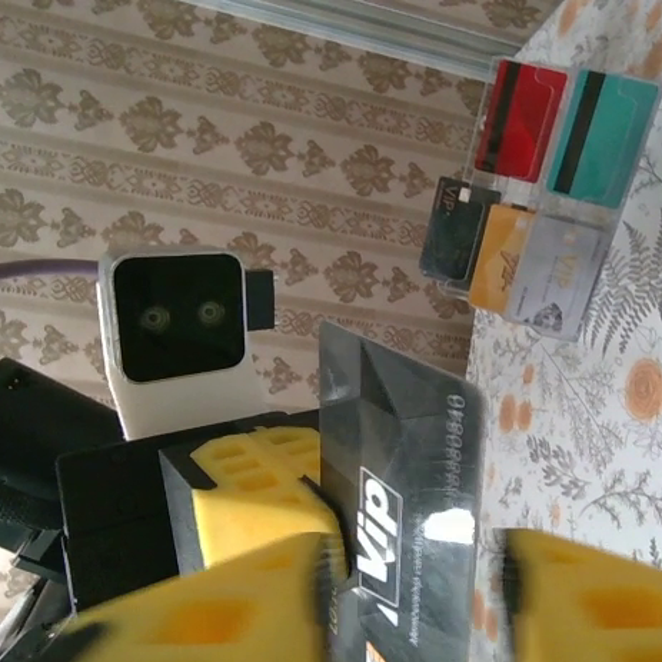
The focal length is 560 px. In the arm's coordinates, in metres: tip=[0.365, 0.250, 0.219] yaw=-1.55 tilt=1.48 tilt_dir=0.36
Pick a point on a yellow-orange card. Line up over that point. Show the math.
Yellow-orange card: pixel (509, 222)
Spot straight below the gripper: (425, 556)
Offset right in the picture ≈ -0.133 m (measured parallel to the ground, though from here the point appears right of the landing spot)
Offset up in the picture ≈ 0.344 m
Picture right, in the arm's axes = (cos(yaw), sin(yaw)) = (cos(-1.55), sin(-1.55)) = (0.021, -1.000)
Picture up, in the arm's axes = (-sin(yaw), cos(yaw)) = (1.000, 0.021)
Move = offset right × picture right + offset up × picture up = -0.133 × (0.021, -1.000) + 0.344 × (1.000, 0.021) = (0.341, 0.140) m
New position = tip + move = (0.365, 0.250) + (0.341, 0.140) = (0.706, 0.390) m
Length of the move = √(0.341² + 0.140²) = 0.369 m
Lined up before the move (within 0.02 m)? 0.369 ≥ 0.02, so no
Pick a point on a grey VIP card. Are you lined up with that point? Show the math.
Grey VIP card: pixel (559, 260)
Spot straight below the gripper: (425, 556)
Offset right in the picture ≈ -0.139 m (measured parallel to the ground, though from here the point appears right of the landing spot)
Offset up in the picture ≈ 0.314 m
Picture right, in the arm's axes = (cos(yaw), sin(yaw)) = (cos(-1.55), sin(-1.55)) = (0.021, -1.000)
Picture up, in the arm's axes = (-sin(yaw), cos(yaw)) = (1.000, 0.021)
Move = offset right × picture right + offset up × picture up = -0.139 × (0.021, -1.000) + 0.314 × (1.000, 0.021) = (0.311, 0.146) m
New position = tip + move = (0.365, 0.250) + (0.311, 0.146) = (0.676, 0.396) m
Length of the move = √(0.311² + 0.146²) = 0.344 m
Lined up (within 0.02 m)? 0.344 ≥ 0.02, so no
